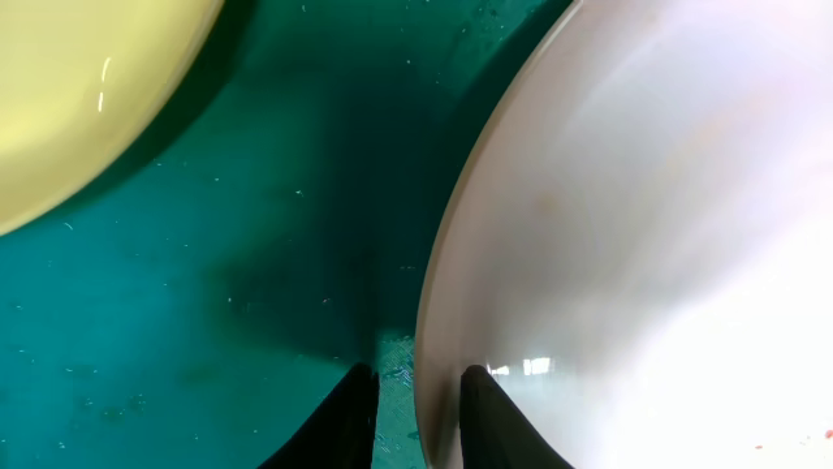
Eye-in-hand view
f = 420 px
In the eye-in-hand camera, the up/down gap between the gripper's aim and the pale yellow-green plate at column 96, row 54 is 6.8 centimeters up.
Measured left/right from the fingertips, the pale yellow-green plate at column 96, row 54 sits 5.9 centimeters left.
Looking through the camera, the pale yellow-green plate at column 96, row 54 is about 7.8 centimeters away.
